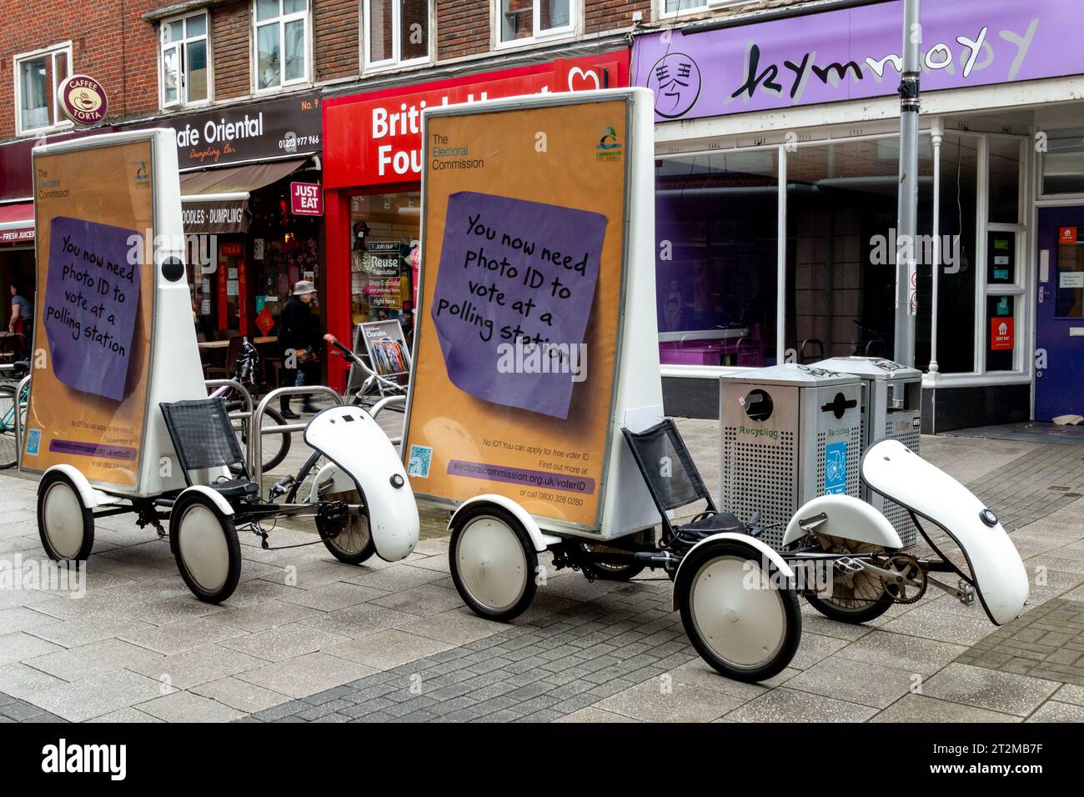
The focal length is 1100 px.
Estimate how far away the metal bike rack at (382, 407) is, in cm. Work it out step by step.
Endpoints: (394, 395), (394, 445)
Physical size ≈ 36.5 cm
Size in the image = 445 - 395 = 50 px
Distance from the camera = focal length × physical size / size in the image = 1100 × 36.5 / 50 = 803.0 cm
